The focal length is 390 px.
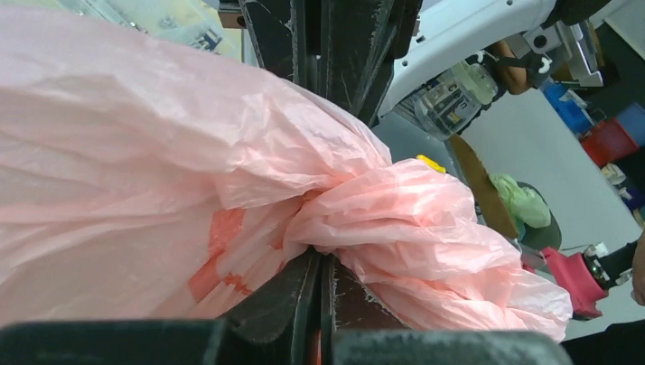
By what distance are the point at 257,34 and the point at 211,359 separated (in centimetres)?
9.1

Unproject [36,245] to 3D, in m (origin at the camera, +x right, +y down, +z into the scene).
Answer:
(-0.074, 0.016, 0.104)

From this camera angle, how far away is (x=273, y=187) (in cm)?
10.1

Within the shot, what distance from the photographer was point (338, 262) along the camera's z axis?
11.3 centimetres

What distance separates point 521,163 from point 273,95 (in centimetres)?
257.4

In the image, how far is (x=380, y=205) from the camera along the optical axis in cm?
10.0

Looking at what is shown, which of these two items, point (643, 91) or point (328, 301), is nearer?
point (328, 301)

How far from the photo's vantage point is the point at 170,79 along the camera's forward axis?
0.095 meters

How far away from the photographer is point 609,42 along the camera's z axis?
2386 millimetres

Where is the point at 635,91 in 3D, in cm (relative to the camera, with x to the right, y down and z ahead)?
(192.9, -55.9, 226.2)

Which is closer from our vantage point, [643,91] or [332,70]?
[332,70]

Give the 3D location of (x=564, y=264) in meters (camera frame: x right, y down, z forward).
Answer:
(0.548, 0.185, 0.842)

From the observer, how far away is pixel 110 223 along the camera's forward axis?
10.5 centimetres

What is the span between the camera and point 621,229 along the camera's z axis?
1992 mm

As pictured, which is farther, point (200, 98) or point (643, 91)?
point (643, 91)

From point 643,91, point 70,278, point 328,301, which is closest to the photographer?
point 328,301

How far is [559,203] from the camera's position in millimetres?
2181

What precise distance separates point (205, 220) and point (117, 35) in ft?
0.169

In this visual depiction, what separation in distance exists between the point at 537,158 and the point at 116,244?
8.520 ft

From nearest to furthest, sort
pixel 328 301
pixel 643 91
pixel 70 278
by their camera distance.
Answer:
pixel 328 301
pixel 70 278
pixel 643 91

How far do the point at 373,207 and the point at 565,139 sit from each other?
8.561 feet

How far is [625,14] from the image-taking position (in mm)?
2339

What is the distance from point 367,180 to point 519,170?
2.551m
